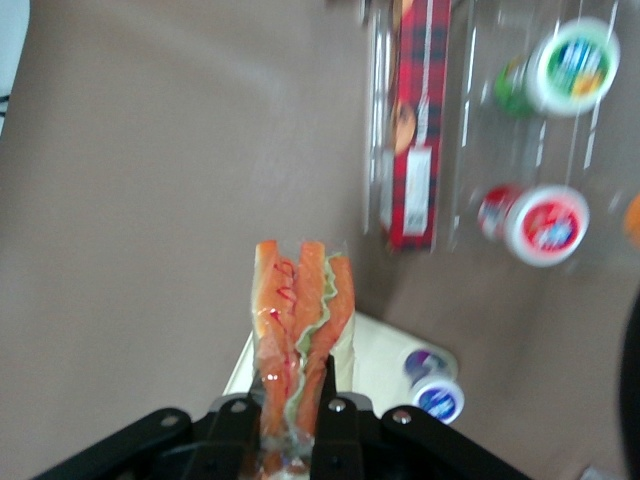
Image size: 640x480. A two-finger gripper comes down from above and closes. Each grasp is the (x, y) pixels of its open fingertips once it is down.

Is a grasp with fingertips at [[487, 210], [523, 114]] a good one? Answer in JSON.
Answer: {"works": false, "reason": "slips"}

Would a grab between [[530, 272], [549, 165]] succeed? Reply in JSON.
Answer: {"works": true}

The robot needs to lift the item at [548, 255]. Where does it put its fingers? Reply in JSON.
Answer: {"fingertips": [[512, 264], [555, 175]]}

